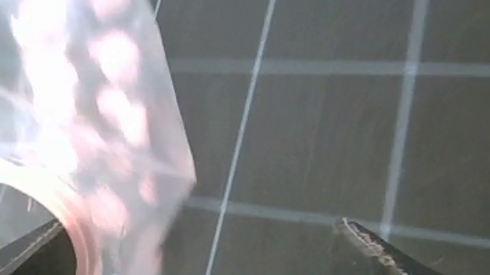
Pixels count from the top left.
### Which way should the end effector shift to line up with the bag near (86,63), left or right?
left

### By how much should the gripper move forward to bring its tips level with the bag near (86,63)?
29.4 centimeters

